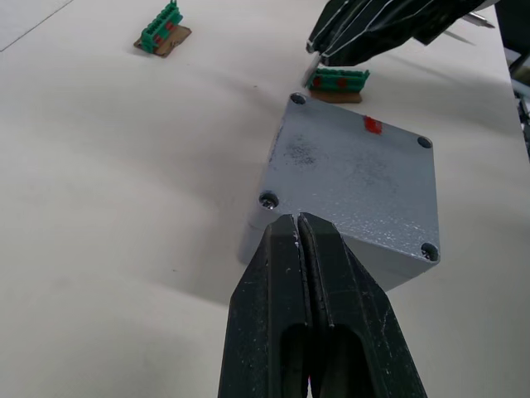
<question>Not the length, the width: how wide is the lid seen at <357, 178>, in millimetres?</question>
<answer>approximately 75 millimetres</answer>
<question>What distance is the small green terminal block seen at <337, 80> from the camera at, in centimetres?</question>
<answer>approximately 23.9 centimetres</answer>
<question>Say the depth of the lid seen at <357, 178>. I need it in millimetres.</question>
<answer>approximately 141 millimetres</answer>
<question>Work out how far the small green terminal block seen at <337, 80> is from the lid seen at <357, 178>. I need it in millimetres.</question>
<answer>approximately 126 millimetres</answer>
